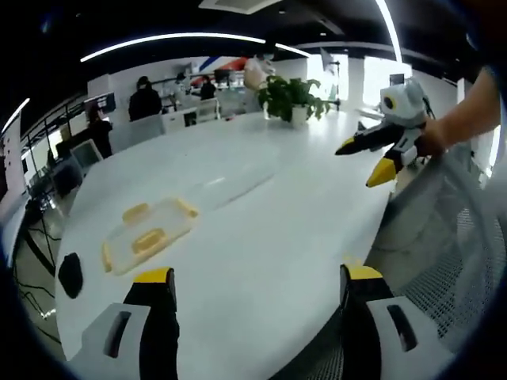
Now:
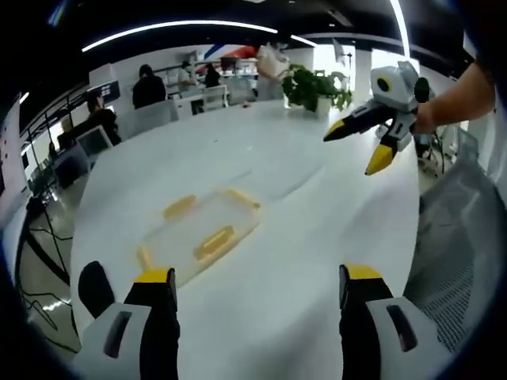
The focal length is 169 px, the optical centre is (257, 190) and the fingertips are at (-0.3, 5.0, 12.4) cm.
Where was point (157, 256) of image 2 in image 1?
[115, 250]
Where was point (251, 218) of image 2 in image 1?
[184, 224]
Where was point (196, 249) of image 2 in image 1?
[133, 245]
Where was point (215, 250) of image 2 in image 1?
[150, 247]
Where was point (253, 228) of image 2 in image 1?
[184, 232]
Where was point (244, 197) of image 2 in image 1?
[184, 205]
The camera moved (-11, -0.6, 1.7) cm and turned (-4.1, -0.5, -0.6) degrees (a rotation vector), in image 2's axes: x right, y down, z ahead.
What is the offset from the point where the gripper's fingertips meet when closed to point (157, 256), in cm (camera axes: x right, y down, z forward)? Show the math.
Same point in image 1: (115, 250)
Lens distortion: too large to triangulate
Depth: about 19.8 cm
Right of the camera: about -14.5 cm
Down from the camera: about 9.4 cm
From the fingertips = (right, down, depth) - fingertips = (-14.5, 9.4, 19.8) - (-0.3, 5.0, 12.4) = (-14.2, 4.4, 7.4) cm
Between the fingers? no
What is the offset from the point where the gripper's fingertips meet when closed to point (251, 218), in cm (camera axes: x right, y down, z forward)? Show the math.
Same point in image 1: (184, 224)
Lens distortion: too large to triangulate
Depth: about 25.6 cm
Right of the camera = (x - centre x) * depth / focal length = (251 - 257) * 25.6 / 169 = -0.9 cm
Down from the camera = (y - centre y) * depth / focal length = (218 - 190) * 25.6 / 169 = 4.2 cm
From the fingertips = (right, down, depth) - fingertips = (-0.9, 4.2, 25.6) - (-0.3, 5.0, 12.4) = (-0.6, -0.8, 13.2) cm
Between the fingers? no
